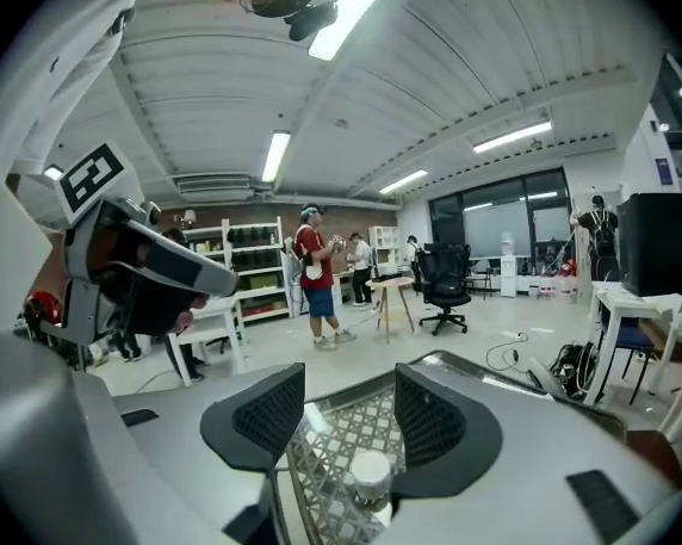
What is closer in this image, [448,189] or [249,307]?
[249,307]

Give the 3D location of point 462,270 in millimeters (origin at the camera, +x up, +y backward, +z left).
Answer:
(68, -3519, -2659)

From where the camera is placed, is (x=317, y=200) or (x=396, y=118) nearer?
(x=396, y=118)

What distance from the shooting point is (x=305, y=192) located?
168.55 inches

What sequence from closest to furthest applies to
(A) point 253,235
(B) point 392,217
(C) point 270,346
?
(C) point 270,346 → (A) point 253,235 → (B) point 392,217

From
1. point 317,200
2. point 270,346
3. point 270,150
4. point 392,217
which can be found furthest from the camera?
point 392,217

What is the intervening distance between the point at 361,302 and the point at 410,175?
278.9 centimetres

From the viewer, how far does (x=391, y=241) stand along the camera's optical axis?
5.264 m

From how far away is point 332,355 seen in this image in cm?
188.5

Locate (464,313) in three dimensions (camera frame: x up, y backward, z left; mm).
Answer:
(-635, -2489, -1963)

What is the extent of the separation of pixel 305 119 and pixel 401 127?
55.71 inches

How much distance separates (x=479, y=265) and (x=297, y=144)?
4.020m

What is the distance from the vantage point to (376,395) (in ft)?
1.368

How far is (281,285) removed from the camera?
3.561 meters

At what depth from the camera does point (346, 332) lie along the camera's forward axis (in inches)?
87.91

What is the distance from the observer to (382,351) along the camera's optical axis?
184.8cm

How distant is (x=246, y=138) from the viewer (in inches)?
80.34

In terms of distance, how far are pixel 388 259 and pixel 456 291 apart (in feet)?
11.088

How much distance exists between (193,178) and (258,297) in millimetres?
2534

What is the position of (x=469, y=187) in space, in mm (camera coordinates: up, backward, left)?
(2075, -3590, -3083)

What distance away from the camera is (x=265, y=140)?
215.9 cm

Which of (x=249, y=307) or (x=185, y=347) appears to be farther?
(x=249, y=307)

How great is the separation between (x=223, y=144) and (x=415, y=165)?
11.513 feet
